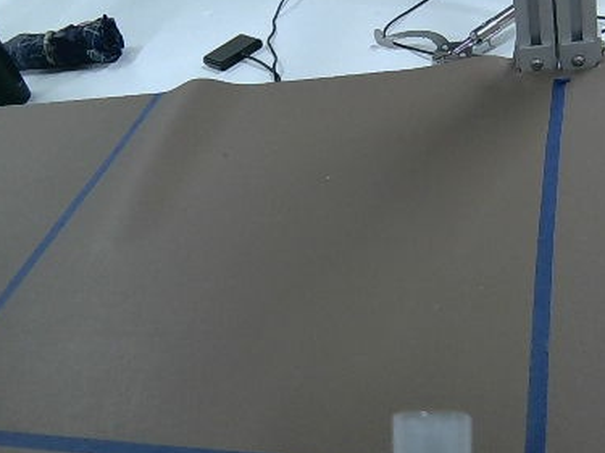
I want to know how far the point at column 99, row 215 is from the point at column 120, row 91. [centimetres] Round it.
45 centimetres
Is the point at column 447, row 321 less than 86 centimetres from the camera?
yes
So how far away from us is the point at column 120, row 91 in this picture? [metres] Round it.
1.04 metres
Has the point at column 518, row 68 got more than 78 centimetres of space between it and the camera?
no
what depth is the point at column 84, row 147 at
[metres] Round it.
0.74 metres
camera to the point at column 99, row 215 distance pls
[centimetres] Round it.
64 centimetres
